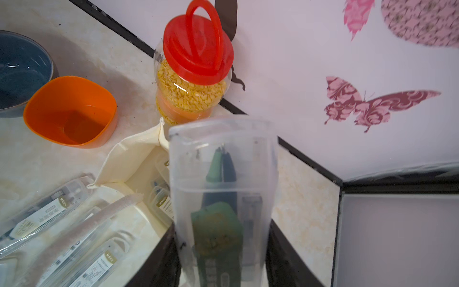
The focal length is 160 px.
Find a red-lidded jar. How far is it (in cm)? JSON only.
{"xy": [193, 53], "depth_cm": 22.8}
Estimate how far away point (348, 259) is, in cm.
48.4
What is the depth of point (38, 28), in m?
0.344
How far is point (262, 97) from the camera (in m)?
0.450
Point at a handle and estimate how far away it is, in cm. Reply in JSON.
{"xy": [217, 30], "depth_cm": 20.5}
